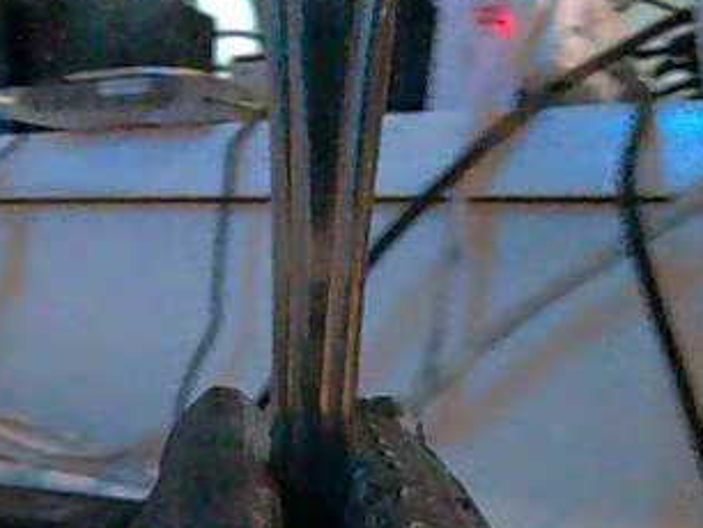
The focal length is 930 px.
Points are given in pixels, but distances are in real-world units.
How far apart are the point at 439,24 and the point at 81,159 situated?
0.650 feet

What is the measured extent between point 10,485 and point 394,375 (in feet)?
0.818

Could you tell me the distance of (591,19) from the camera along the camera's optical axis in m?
0.412

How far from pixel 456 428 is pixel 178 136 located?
0.650 ft

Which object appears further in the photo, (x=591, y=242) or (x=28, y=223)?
(x=28, y=223)

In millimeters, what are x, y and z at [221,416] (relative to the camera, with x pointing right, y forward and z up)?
(-13, 87, -15)

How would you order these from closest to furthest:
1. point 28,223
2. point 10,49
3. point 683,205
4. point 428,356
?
point 683,205
point 428,356
point 28,223
point 10,49

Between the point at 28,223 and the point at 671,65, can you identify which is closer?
the point at 671,65

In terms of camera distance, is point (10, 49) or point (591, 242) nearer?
point (591, 242)

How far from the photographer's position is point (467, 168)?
0.381 m

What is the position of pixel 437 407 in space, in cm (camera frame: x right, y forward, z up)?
(3.8, 42.3, -6.6)

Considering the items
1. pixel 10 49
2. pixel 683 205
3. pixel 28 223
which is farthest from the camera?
pixel 10 49

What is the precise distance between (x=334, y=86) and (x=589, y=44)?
0.352 m

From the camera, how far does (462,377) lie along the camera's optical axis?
414mm

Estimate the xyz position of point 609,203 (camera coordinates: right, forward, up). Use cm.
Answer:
(10.2, 38.9, 2.3)

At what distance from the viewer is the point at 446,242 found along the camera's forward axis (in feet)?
1.353

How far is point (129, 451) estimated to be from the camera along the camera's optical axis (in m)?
0.490

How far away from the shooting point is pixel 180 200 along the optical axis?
0.473 meters

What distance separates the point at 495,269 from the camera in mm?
407

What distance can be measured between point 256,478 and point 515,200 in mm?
338

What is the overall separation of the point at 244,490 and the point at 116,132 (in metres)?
0.430

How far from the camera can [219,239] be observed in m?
0.459

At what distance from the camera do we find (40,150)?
501 mm
